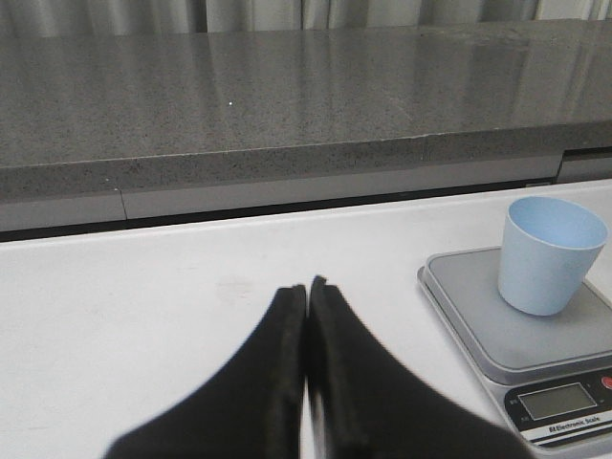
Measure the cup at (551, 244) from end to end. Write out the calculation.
Real span ≈ 9.9 cm
Edges: (534, 314), (563, 199)
Apparent span = √((563 − 534)² + (314 − 199)²) = 119 px
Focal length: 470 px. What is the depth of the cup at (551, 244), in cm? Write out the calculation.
Distance = focal length × real span ÷ apparent span = 470 × 9.9 ÷ 119 = 39.1 cm
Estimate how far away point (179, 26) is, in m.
1.018
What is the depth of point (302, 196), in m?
0.611
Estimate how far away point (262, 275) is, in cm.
50.7
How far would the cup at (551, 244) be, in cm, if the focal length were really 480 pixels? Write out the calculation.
Distance = focal length × real span ÷ apparent span = 480 × 9.9 ÷ 119 = 39.9 cm
